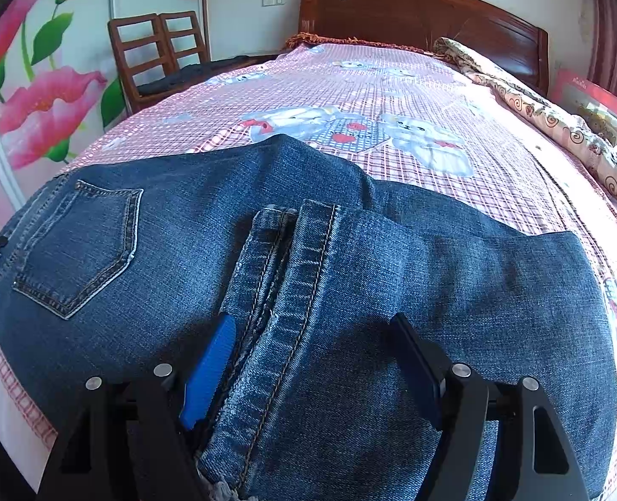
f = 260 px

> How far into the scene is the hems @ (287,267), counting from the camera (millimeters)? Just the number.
117
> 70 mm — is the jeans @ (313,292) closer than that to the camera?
No.
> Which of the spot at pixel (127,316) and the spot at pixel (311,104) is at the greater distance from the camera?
spot at pixel (311,104)
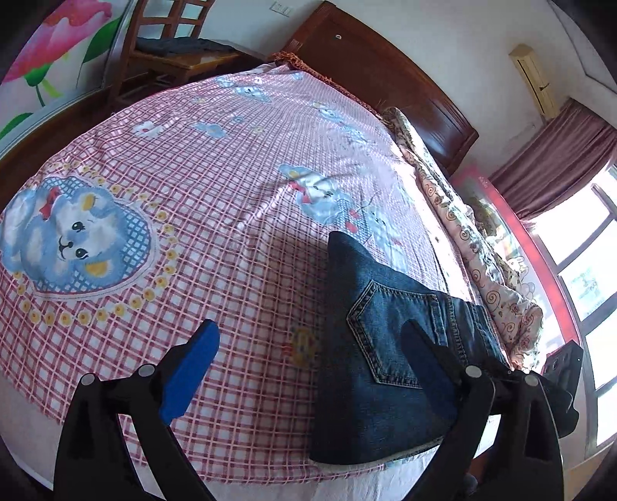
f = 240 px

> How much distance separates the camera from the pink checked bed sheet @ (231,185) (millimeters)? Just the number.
267
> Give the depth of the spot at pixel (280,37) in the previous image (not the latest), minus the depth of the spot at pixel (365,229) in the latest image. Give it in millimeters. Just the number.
978
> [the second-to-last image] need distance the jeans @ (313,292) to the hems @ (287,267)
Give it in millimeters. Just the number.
17
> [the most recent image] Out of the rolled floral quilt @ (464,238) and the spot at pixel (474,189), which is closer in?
rolled floral quilt @ (464,238)
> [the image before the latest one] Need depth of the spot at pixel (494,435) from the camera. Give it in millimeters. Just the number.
66
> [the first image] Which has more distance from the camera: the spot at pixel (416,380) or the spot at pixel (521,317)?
spot at pixel (521,317)
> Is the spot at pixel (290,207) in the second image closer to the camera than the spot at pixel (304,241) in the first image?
No.
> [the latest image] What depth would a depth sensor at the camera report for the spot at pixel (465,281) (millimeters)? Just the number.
629
